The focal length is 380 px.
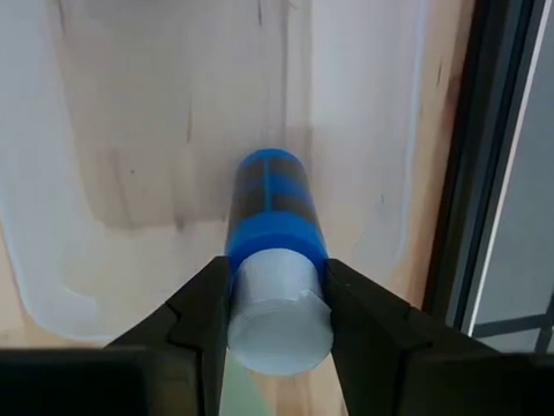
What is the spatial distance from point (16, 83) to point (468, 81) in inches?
8.28

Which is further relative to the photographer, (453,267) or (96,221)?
(453,267)

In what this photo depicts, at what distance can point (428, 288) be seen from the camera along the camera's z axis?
0.790 ft

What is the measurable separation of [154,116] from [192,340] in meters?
0.123

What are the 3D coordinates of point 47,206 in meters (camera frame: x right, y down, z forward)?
(-0.102, -0.001, 0.157)

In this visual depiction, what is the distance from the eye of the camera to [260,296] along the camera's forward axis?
86mm

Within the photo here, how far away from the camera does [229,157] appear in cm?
17.6

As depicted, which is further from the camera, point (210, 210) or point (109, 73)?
point (210, 210)

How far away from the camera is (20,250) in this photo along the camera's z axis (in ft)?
0.521

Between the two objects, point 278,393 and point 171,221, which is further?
point 278,393

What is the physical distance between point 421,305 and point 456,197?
75 mm

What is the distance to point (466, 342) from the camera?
0.211 ft

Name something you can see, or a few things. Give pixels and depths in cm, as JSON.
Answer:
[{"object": "blue paint bottle", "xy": [272, 231], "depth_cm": 10.1}]

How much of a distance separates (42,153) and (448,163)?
0.671 ft

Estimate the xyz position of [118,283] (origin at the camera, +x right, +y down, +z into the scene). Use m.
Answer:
(-0.079, 0.038, 0.179)

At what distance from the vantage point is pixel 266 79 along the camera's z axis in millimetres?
169

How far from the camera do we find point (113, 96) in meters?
0.151

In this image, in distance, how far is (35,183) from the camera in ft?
0.499
